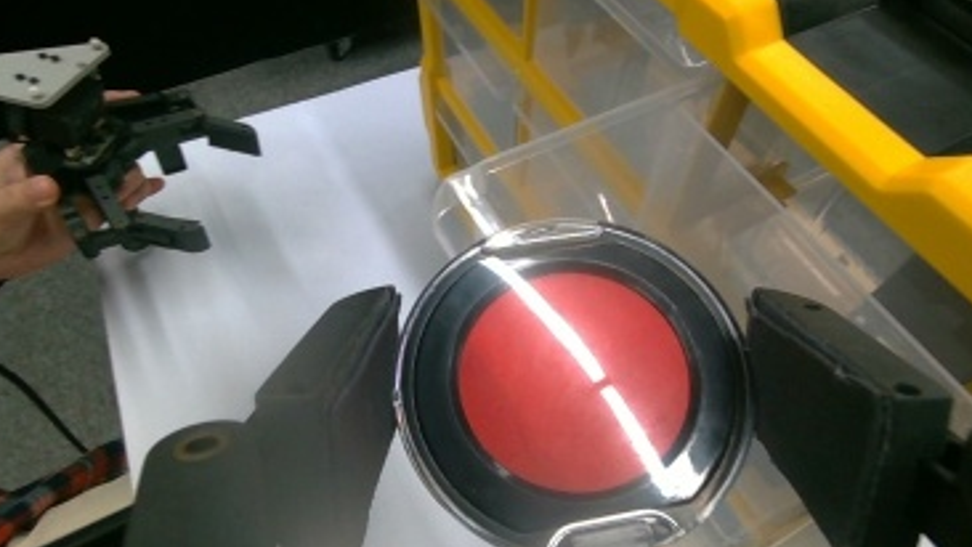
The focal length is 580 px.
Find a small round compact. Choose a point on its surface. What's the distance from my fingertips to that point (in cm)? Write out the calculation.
Where the fingertips would meet: at (565, 324), depth ≈ 11.2 cm
Small round compact: at (572, 391), depth ≈ 9.6 cm
Forward = object depth − fingertip depth = 9.6 − 11.2 = -1.6 cm
Right of the fingertips ≈ 0.0 cm
Down from the fingertips ≈ 1.0 cm
Straight-line distance = √(forward² + right² + down²) = √((-1.6)² + 0.0² + 1.0²) = 1.9 cm
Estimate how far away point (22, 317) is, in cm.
116.3
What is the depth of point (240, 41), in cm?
138.2
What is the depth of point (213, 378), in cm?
42.2
